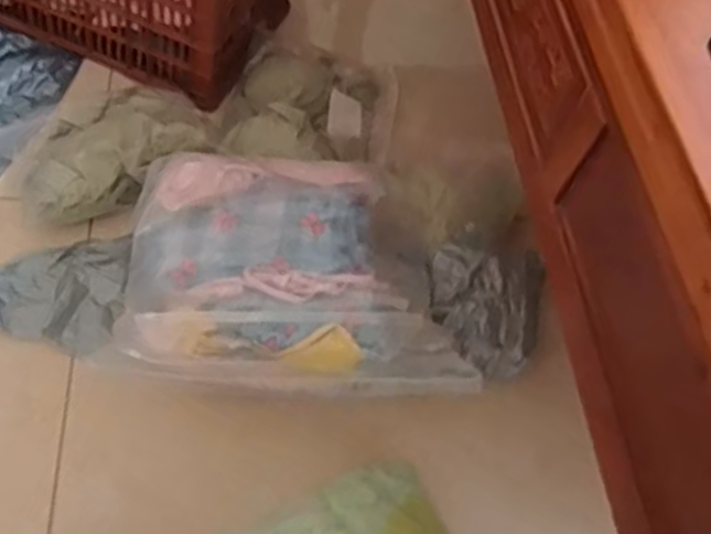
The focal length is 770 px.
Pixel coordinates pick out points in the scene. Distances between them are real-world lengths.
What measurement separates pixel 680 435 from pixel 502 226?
538 millimetres

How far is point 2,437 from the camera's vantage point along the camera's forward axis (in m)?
0.830

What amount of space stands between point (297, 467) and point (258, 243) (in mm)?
257

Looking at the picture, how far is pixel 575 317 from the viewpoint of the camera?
2.201 feet

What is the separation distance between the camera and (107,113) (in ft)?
3.477

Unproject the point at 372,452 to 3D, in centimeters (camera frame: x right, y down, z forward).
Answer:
(1.3, 22.2, 93.9)

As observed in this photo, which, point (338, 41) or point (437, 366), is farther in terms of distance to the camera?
point (338, 41)

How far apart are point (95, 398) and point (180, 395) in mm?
102

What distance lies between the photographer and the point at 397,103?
1225 mm

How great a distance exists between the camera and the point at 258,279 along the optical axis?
0.834 metres

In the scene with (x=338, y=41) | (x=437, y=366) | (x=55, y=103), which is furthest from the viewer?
(x=338, y=41)

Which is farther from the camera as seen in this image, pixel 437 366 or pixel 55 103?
pixel 55 103

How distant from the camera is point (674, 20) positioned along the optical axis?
0.558 metres

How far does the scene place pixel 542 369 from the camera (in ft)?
3.197

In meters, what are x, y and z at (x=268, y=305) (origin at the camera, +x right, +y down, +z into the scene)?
(-0.098, 0.041, 0.829)

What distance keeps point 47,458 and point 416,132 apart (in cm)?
69.7

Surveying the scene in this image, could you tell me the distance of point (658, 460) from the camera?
1.854 ft

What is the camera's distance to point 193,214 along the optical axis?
874 mm

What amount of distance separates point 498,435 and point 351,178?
1.148 ft

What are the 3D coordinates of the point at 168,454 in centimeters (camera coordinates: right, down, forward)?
(-21.4, 21.1, 84.5)

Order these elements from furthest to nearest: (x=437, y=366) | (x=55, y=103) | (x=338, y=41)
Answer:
(x=338, y=41) > (x=55, y=103) > (x=437, y=366)

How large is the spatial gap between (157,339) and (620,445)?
0.456 meters
